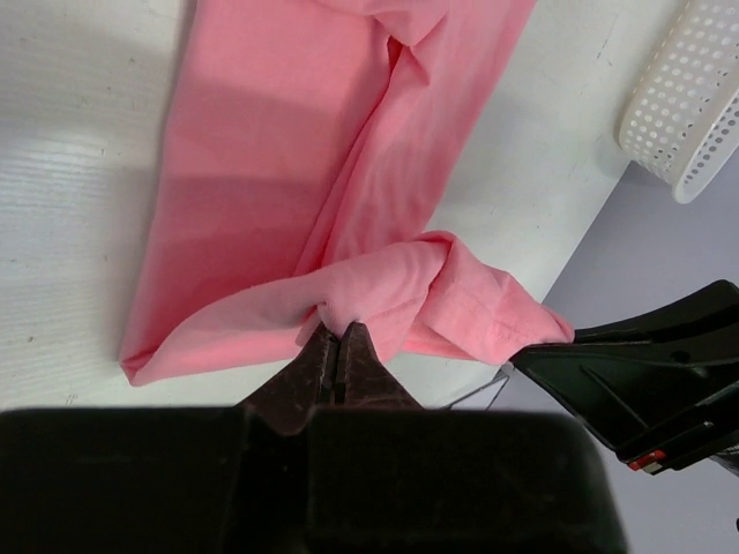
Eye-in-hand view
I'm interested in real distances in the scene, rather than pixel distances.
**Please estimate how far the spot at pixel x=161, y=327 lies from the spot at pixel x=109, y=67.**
12.0 centimetres.

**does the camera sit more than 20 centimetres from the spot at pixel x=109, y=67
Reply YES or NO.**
NO.

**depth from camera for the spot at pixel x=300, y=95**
20.1 centimetres.

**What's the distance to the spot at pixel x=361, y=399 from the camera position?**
8.4 centimetres.

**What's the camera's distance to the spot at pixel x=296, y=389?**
8.9 centimetres.

